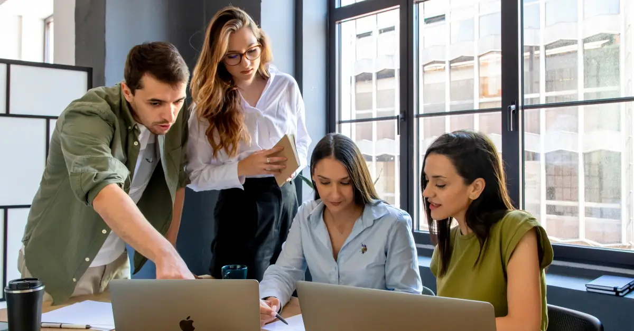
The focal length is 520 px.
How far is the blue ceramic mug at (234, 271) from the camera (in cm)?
126.9
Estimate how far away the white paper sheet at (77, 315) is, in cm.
128.1
